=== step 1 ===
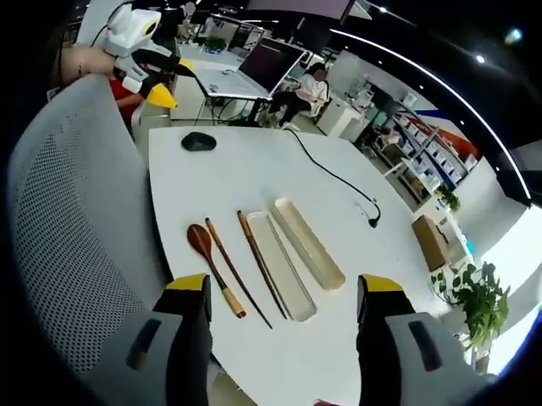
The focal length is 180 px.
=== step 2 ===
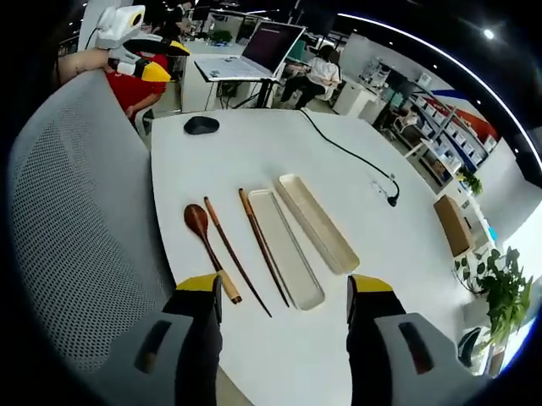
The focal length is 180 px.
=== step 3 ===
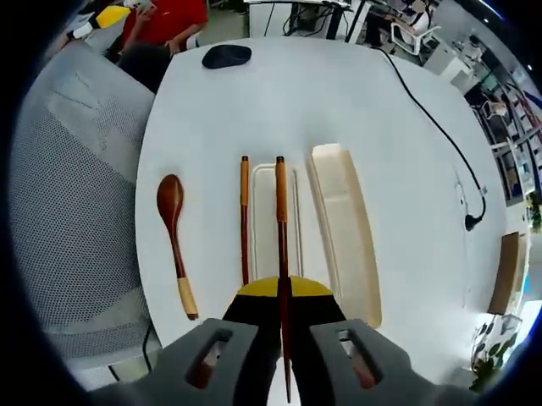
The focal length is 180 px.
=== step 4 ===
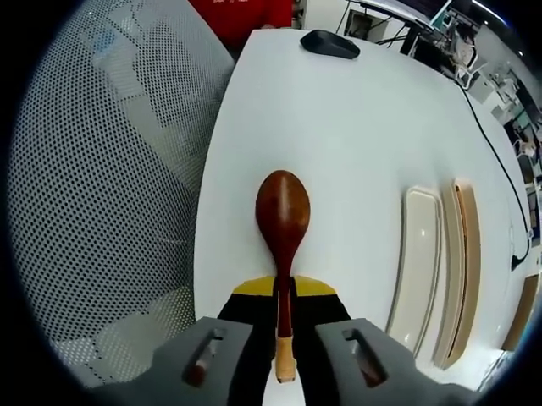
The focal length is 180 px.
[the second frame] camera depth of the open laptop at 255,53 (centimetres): 63.5
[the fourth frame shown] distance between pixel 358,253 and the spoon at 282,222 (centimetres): 6.7
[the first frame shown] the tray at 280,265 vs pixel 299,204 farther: pixel 299,204
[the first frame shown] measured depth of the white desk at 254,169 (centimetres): 49.4
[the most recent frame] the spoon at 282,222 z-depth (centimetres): 12.3
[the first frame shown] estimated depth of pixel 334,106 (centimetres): 326.9
